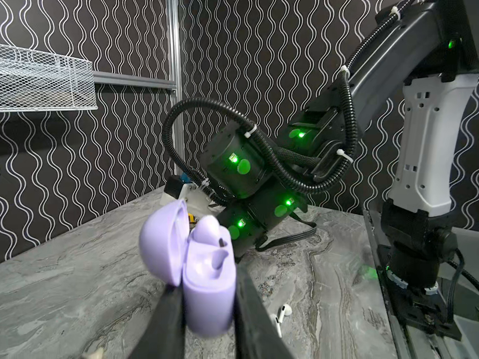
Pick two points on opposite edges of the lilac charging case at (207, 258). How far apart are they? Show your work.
True span ≈ 2.9 cm
Edge pixels: (171, 284), (231, 243)
Span in pixels = √((231 - 171)² + (284 - 243)²) = 73 px
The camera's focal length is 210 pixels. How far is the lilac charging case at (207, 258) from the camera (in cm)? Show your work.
Depth = focal length · true span / span in pixels = 210 · 2.9 / 73 = 8.3 cm
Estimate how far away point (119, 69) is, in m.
0.72
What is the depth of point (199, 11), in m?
0.82
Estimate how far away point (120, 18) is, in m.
0.71
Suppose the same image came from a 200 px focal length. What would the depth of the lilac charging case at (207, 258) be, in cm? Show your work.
Depth = focal length · true span / span in pixels = 200 · 2.9 / 73 = 7.9 cm
